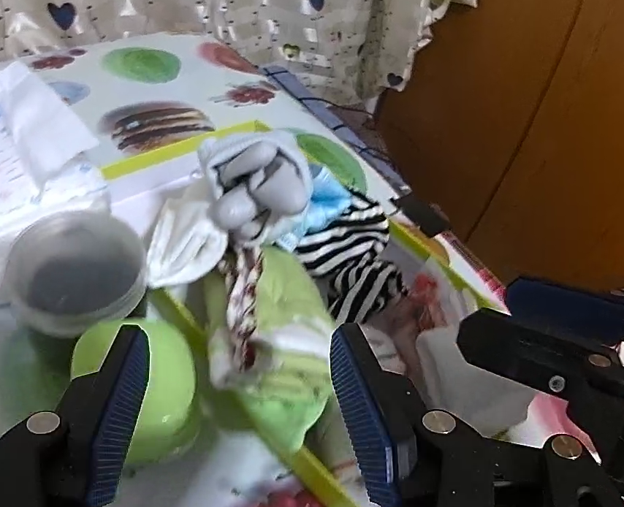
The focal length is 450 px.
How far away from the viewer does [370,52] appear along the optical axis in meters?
0.95

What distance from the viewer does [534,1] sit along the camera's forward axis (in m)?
0.73

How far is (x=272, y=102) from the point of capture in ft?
1.43

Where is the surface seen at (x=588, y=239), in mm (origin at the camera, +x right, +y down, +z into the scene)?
(595, -16, 831)

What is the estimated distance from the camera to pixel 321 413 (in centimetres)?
18.0

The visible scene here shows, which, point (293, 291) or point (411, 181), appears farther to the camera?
point (411, 181)

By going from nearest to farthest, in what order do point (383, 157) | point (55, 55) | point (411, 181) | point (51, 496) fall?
point (51, 496) < point (55, 55) < point (383, 157) < point (411, 181)

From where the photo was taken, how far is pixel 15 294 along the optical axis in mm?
164

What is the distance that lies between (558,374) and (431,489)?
0.07 metres

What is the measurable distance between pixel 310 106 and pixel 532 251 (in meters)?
0.60

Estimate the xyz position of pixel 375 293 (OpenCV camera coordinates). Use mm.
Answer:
(33, 21, 230)

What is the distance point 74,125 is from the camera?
20.7cm

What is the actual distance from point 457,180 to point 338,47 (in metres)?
0.43

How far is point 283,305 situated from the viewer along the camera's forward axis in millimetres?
199

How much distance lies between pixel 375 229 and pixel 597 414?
0.21 meters

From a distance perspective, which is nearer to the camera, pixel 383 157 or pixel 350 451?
pixel 350 451

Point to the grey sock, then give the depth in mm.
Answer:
[257,180], 205 mm

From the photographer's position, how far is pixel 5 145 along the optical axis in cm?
20.3
